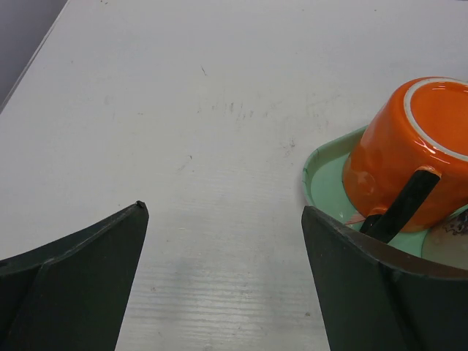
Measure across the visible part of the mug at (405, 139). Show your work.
True size ≈ 10.9 cm
Edges: (405, 83), (405, 231)
Apparent size = 231 − 83 = 148 px
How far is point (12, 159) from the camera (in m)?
0.256
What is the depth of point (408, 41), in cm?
36.0
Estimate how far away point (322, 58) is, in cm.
33.8
